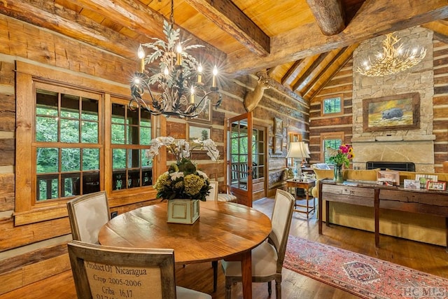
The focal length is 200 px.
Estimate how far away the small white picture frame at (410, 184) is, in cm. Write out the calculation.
Edges: (403, 183), (420, 184)
True size ≈ 22.2 cm
Apparent size = sqrt((420 - 403)^2 + (184 - 183)^2) = 17 px
Depth = focal length * true size / apparent size = 200 * 22.2 / 17 = 261.2 cm
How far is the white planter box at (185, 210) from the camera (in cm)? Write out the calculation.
Edges: (167, 211), (199, 211)
True size ≈ 25.0 cm
Apparent size = 199 - 167 = 32 px
Depth = focal length * true size / apparent size = 200 * 25.0 / 32 = 156.2 cm
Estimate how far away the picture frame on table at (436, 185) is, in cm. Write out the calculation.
Edges: (426, 185), (446, 186)
True size ≈ 25.4 cm
Apparent size = sqrt((446 - 426)^2 + (186 - 185)^2) = 20 px
Depth = focal length * true size / apparent size = 200 * 25.4 / 20 = 254.0 cm
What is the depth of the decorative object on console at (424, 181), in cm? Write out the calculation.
Edges: (414, 179), (438, 179)
True size ≈ 30.7 cm
Apparent size = 438 - 414 = 24 px
Depth = focal length * true size / apparent size = 200 * 30.7 / 24 = 255.8 cm
